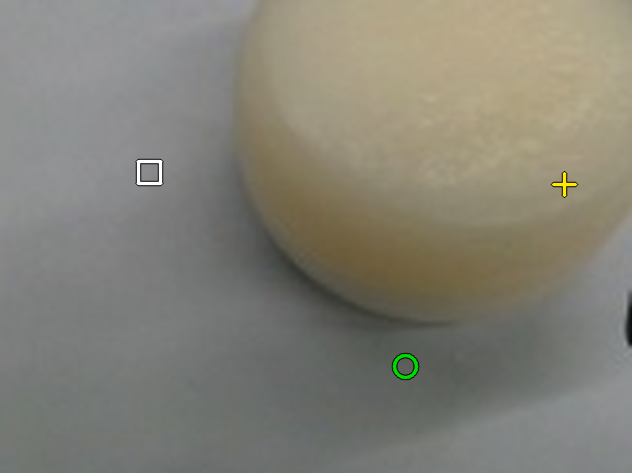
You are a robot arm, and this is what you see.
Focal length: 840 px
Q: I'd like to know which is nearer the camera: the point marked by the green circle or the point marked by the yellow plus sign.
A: The nearer one is the point marked by the yellow plus sign.
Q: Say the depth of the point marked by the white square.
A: Estimated at 15.4 cm.
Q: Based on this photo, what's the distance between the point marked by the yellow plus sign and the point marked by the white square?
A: Just about 7.3 cm.
